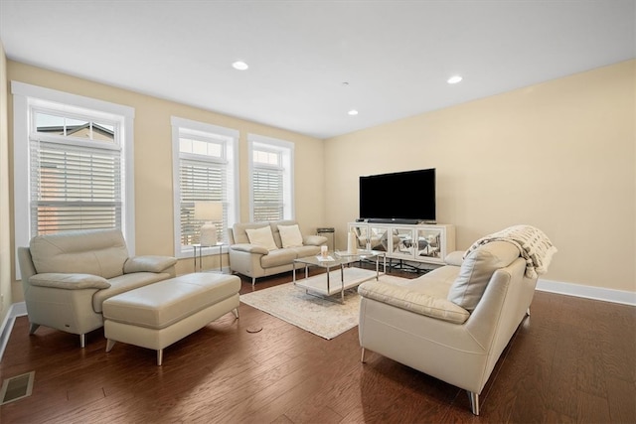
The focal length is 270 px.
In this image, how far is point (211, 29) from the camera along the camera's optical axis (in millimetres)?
2438

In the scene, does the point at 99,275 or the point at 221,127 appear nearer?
the point at 99,275

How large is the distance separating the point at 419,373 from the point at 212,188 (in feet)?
13.4

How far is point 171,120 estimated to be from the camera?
4066mm

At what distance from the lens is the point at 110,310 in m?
2.11

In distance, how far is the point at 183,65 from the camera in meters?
3.04

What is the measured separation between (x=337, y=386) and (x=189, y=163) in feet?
13.0

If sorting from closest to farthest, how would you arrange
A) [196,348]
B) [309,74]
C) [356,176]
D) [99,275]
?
[196,348] → [99,275] → [309,74] → [356,176]

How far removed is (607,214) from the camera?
3188mm

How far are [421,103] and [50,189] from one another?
16.9 ft

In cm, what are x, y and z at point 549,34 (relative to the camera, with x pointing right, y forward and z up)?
(219, 254, 168)

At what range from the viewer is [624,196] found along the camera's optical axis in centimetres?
309

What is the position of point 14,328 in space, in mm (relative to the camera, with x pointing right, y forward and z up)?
(-2940, 2598, -1126)

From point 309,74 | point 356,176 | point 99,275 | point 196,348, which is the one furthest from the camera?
point 356,176

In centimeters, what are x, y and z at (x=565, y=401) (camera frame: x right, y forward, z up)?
(145, 157, -111)

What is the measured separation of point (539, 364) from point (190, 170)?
4.77 m

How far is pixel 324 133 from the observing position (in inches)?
234

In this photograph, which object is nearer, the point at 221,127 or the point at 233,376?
the point at 233,376

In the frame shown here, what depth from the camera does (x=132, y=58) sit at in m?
2.89

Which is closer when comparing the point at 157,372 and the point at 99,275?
the point at 157,372

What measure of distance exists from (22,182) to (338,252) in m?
3.82

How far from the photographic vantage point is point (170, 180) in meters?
4.08

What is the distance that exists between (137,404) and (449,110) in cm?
512
